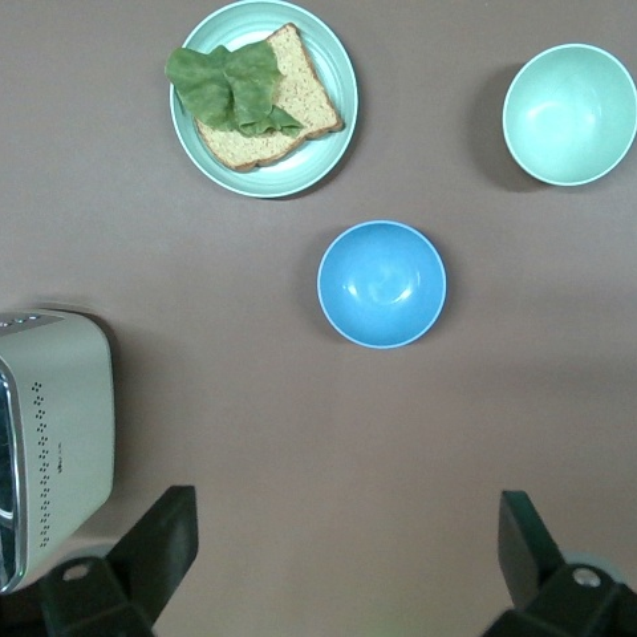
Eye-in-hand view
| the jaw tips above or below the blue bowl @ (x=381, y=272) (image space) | below |
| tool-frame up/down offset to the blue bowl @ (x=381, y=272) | up: 8 cm |
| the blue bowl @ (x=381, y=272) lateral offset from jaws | right: 1 cm |
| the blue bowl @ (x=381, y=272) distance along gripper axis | 43 cm |
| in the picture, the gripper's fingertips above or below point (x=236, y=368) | below |
